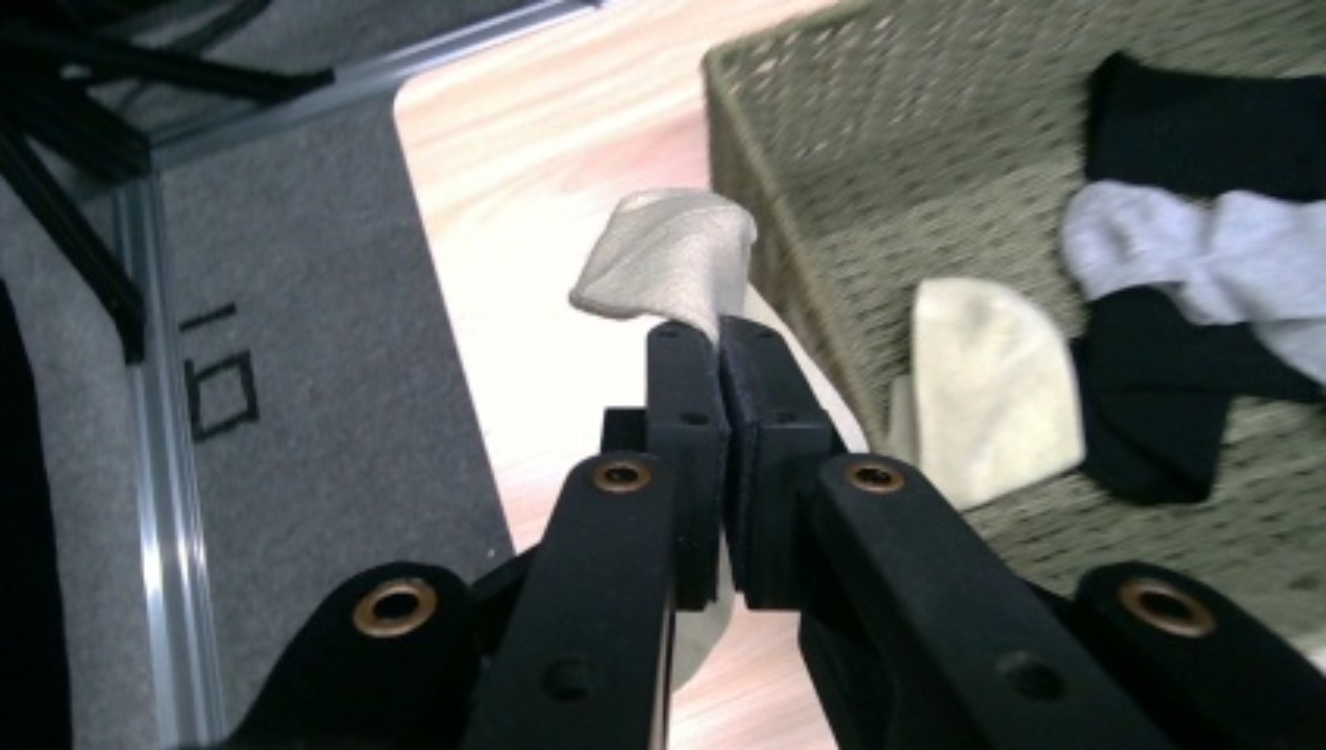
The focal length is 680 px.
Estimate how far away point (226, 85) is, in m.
1.15
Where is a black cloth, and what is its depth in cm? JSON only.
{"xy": [1168, 367], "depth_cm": 31.2}
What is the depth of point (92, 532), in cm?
103.1
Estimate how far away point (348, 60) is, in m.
1.25
